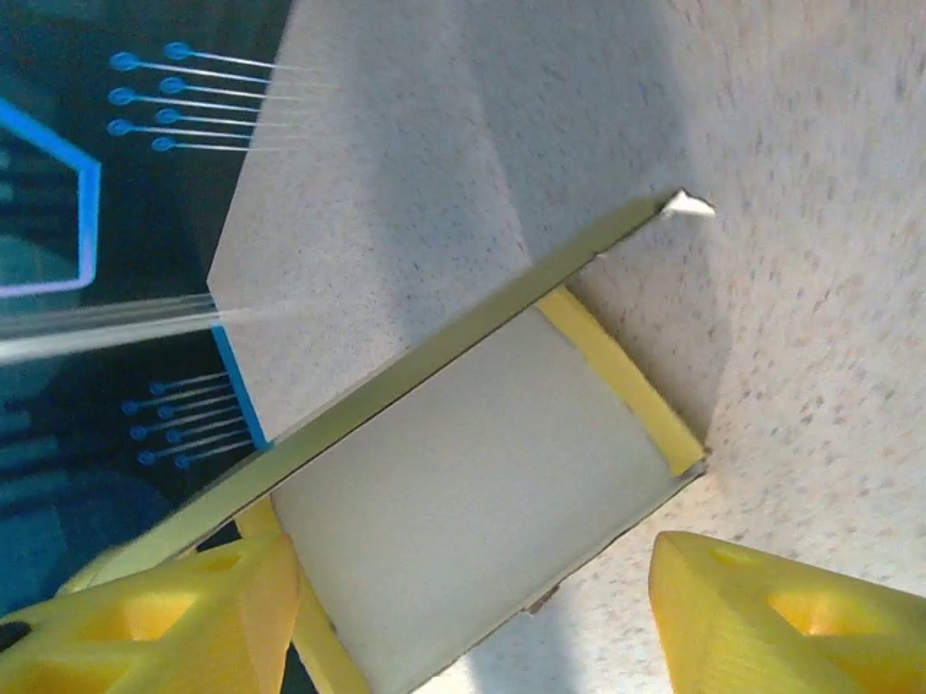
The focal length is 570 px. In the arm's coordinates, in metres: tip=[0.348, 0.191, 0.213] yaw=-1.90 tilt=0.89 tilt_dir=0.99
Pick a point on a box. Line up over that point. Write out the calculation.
Box: pixel (478, 492)
Going straight down, the gripper lands at: (870, 350)
Offset right in the image ≈ -0.129 m
Offset up in the image ≈ -0.082 m
Image right, in the arm's axes = (cos(yaw), sin(yaw)) = (cos(-1.90), sin(-1.90)) = (-0.323, -0.946)
Image up, in the arm's axes = (-sin(yaw), cos(yaw)) = (0.946, -0.323)
Move = offset right × image right + offset up × image up = -0.129 × (-0.323, -0.946) + (-0.082) × (0.946, -0.323) = (-0.036, 0.149) m
New position = tip + move = (0.348, 0.191) + (-0.036, 0.149) = (0.312, 0.340) m
Length of the move = √((-0.036)² + 0.149²) = 0.153 m
Already lined up (within 0.02 m)? 0.153 ≥ 0.02, so no
